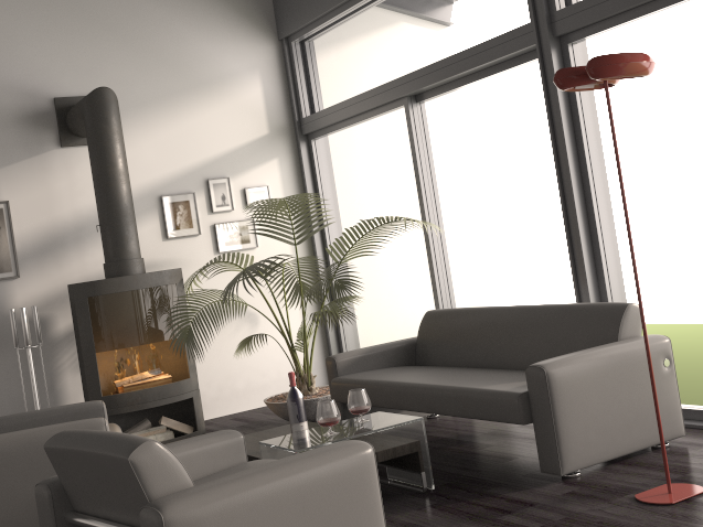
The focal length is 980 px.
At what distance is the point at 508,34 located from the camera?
235 inches

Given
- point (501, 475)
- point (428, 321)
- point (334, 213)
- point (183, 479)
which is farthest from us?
point (334, 213)

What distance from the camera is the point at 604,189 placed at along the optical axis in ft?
18.9

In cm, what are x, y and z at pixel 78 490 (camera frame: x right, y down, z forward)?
(-92, 77, 333)

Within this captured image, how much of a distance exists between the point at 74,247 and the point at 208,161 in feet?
4.33

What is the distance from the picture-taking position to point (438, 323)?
6234mm

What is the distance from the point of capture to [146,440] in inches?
116

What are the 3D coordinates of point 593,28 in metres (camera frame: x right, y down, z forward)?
(1.34, -1.31, 5.42)

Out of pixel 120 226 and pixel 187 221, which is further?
pixel 187 221

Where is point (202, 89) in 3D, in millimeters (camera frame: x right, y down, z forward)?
(-1235, -1441, 8045)

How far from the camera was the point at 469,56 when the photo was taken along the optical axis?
20.7 ft

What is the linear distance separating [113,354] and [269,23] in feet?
10.4

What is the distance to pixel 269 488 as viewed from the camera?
3.03m

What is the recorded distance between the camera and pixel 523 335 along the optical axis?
18.0 feet

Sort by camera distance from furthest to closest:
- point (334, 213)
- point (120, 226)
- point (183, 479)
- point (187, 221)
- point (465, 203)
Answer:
point (465, 203) > point (334, 213) > point (187, 221) > point (120, 226) > point (183, 479)

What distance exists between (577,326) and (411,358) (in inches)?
59.7

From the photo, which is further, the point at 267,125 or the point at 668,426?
the point at 267,125

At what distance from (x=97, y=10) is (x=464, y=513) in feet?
17.2

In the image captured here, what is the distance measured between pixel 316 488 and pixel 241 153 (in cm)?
537

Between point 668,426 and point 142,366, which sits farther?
point 142,366

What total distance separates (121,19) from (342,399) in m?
3.75

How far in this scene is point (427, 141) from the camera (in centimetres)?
712

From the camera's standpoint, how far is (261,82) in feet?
27.3
